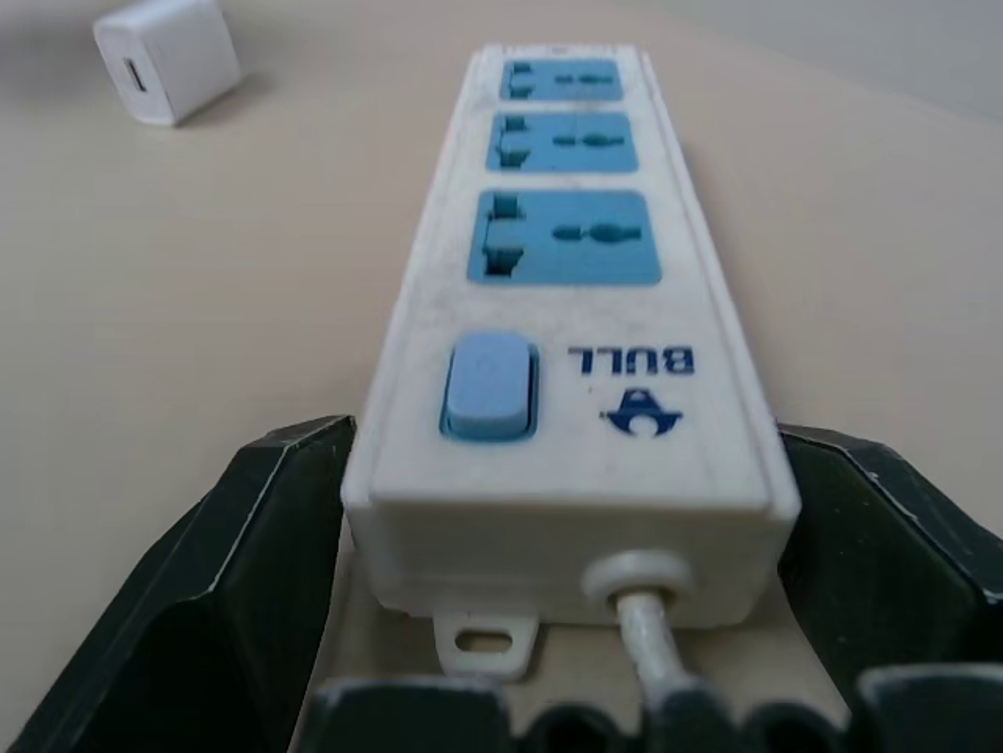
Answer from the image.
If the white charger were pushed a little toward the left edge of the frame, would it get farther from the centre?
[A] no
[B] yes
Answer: [B]
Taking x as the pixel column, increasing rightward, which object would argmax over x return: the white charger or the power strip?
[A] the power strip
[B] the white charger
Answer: [A]
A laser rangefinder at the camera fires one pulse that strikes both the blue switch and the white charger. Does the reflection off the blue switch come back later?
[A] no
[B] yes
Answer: [A]
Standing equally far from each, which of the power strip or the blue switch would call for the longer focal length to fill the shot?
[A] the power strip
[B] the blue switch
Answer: [B]
